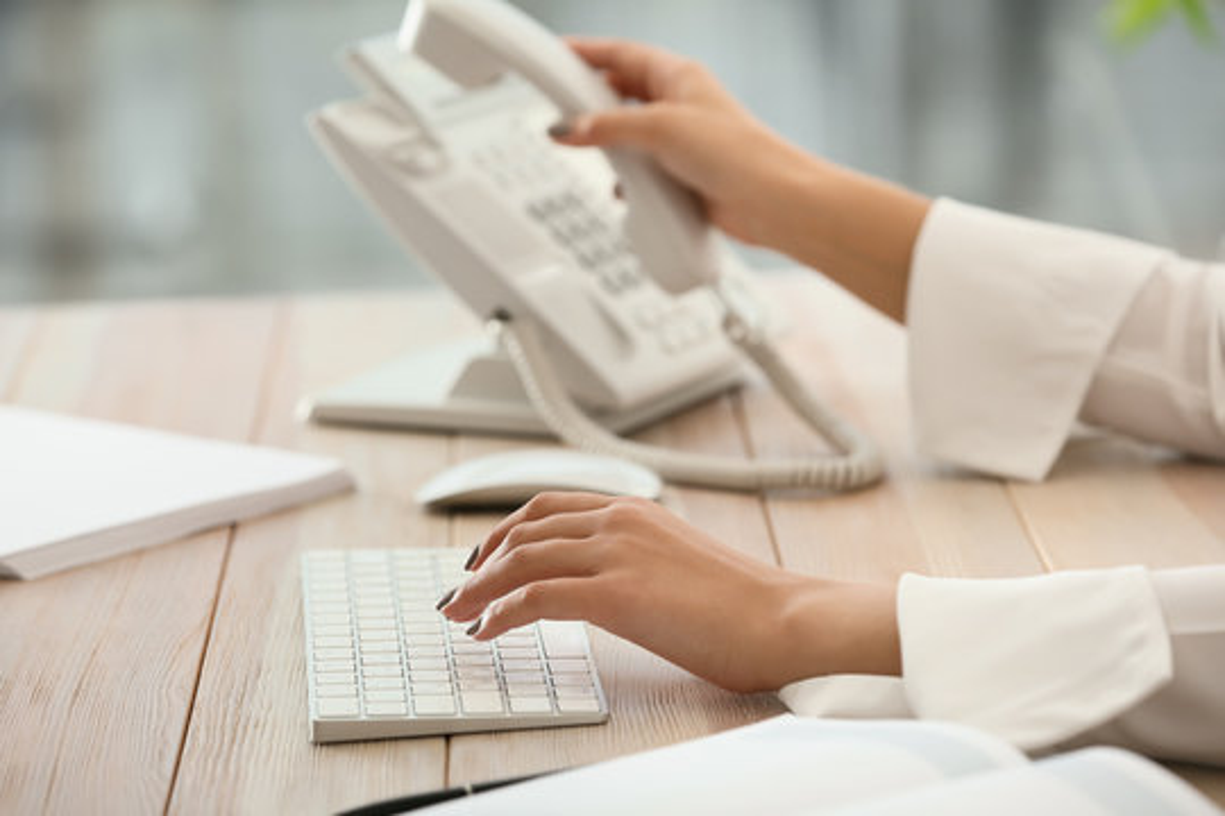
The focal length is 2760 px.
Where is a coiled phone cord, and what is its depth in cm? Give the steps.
Location: (702, 465)
Opposite edges: (520, 379), (883, 465)
Size in the image = √((883 − 520)² + (465 − 379)²) = 373 px
Actual size ≈ 18.7 cm
Depth = focal length × actual size ÷ size in the image = 2760 × 18.7 ÷ 373 = 138.4 cm
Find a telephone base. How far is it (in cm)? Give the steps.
Location: (472, 397)
Opposite edges: (309, 397), (736, 384)
Size in the image = √((736 − 309)² + (397 − 384)²) = 427 px
Actual size ≈ 22.2 cm
Depth = focal length × actual size ÷ size in the image = 2760 × 22.2 ÷ 427 = 143.5 cm
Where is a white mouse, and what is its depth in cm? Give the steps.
Location: (536, 479)
Opposite edges: (418, 490), (654, 472)
Size in the image = √((654 − 418)² + (490 − 472)²) = 237 px
Actual size ≈ 11.1 cm
Depth = focal length × actual size ÷ size in the image = 2760 × 11.1 ÷ 237 = 129.3 cm
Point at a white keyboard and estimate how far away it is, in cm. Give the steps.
Location: (429, 653)
Opposite edges: (305, 619), (606, 703)
Size in the image = √((606 − 305)² + (703 − 619)²) = 313 px
Actual size ≈ 12.6 cm
Depth = focal length × actual size ÷ size in the image = 2760 × 12.6 ÷ 313 = 111.1 cm
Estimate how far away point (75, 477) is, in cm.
130.7
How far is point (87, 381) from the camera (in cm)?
150.6
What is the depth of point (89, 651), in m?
1.142
